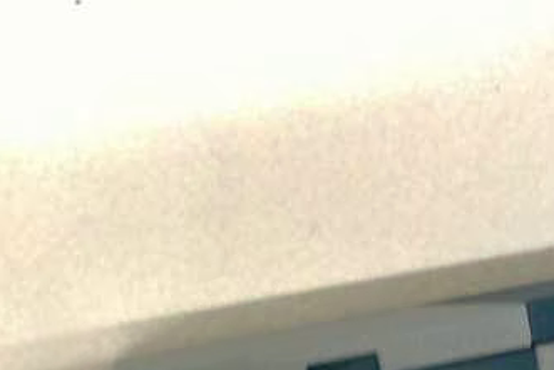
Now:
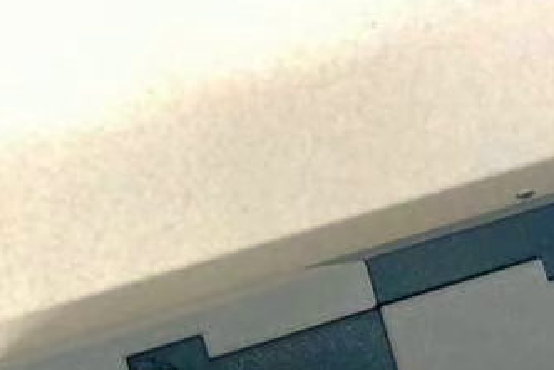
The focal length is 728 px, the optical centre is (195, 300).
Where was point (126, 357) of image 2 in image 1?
[309, 366]
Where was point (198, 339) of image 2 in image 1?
[373, 357]
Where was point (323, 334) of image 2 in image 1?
[484, 365]
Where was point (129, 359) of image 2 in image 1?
[311, 368]
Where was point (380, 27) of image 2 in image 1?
[504, 92]
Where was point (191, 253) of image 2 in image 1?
[310, 280]
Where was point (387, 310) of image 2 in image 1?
[541, 351]
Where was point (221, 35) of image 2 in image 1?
[360, 83]
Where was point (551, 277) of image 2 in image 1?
out of view
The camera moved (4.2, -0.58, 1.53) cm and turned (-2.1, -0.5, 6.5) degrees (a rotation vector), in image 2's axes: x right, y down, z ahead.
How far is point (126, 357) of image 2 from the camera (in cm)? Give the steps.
Same point in image 1: (309, 366)
Lens distortion: small
Without the rotation = (309, 366) rotated by (2.1, 0.5, -6.5) degrees = (320, 326)
Shift in x = 320 - 126 = 194 px
Pixels from centre = 320 - 195 = 125 px
Depth = (focal length * move right - pixels from centre * move ahead) / shift = (728 * 4.2 - 125 * 1.53) / 194 = (3057.6 - 191.25) / 194 = 2866.35 / 194 = 14.8 cm
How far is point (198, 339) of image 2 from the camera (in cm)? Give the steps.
Same point in image 1: (373, 357)
Lens distortion: small
Without the rotation = (373, 357) rotated by (2.1, 0.5, -6.5) degrees = (383, 310)
Shift in x = 383 - 198 = 185 px
Pixels from centre = 383 - 195 = 188 px
Depth = (focal length * move right - pixels from centre * move ahead) / shift = (728 * 4.2 - 188 * 1.53) / 185 = (3057.6 - 287.64) / 185 = 2769.96 / 185 = 15.0 cm
